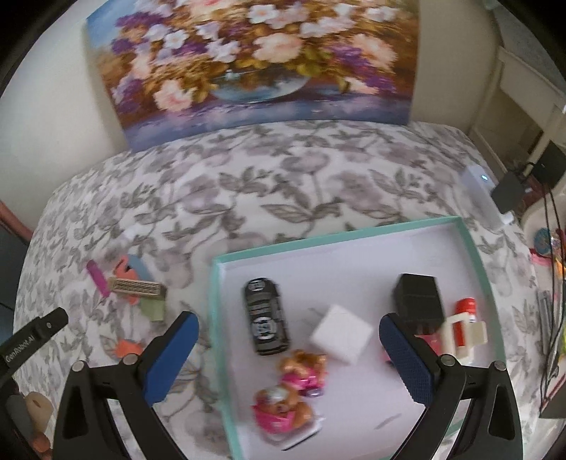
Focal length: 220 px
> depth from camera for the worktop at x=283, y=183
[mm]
Approximately 277mm.
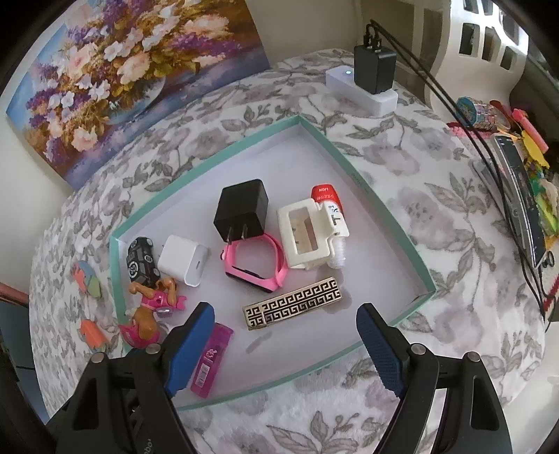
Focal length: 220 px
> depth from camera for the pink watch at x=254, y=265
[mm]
Approximately 198mm.
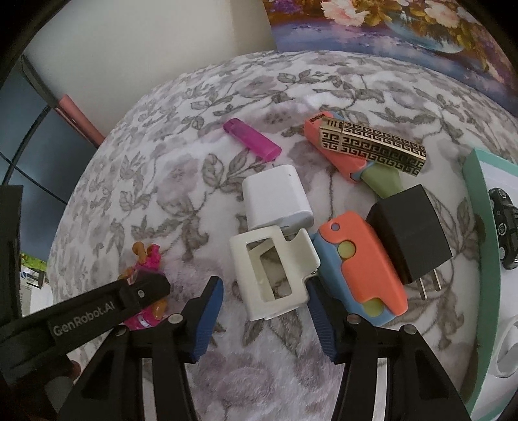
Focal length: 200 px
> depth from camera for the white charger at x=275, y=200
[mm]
Approximately 126mm.
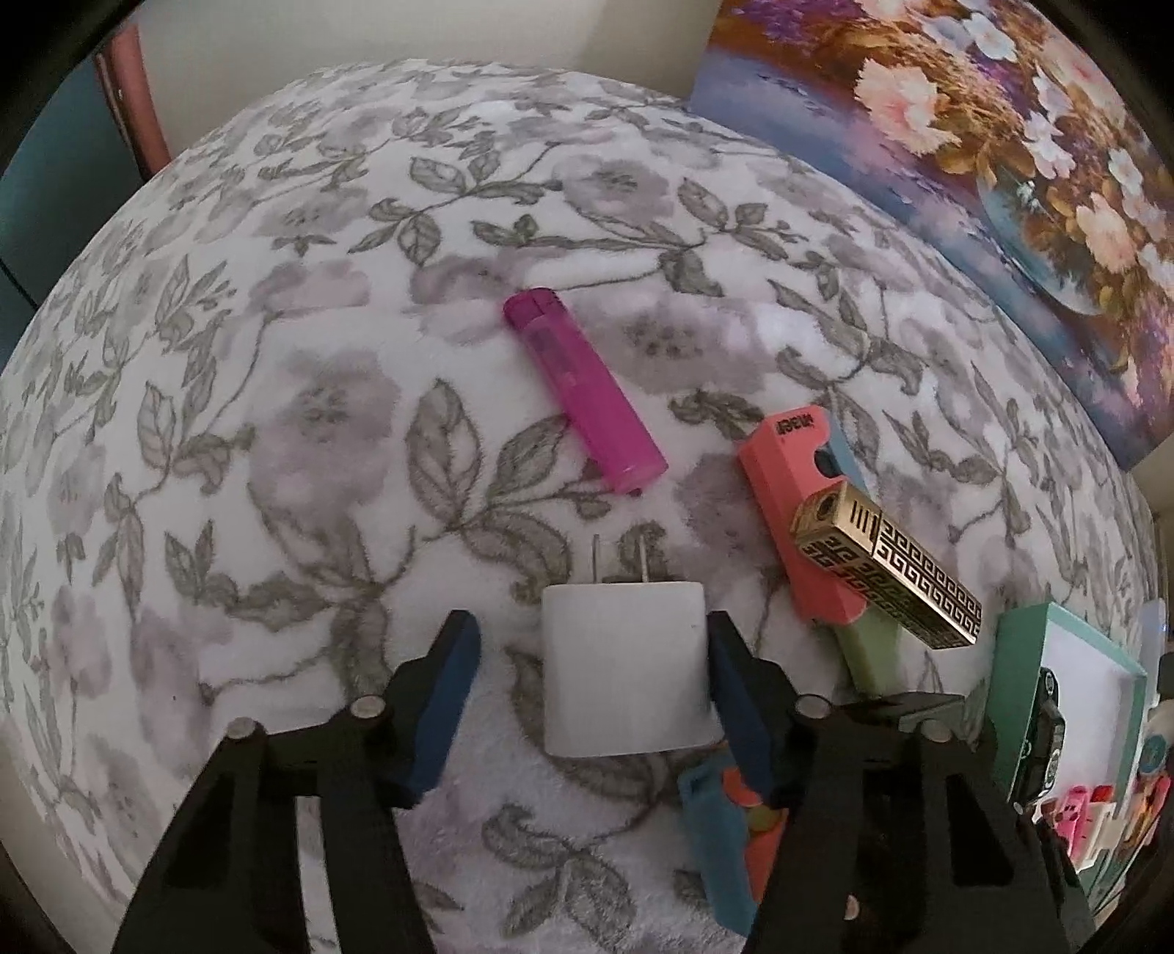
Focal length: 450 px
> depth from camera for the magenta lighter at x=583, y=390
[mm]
Approximately 141mm.
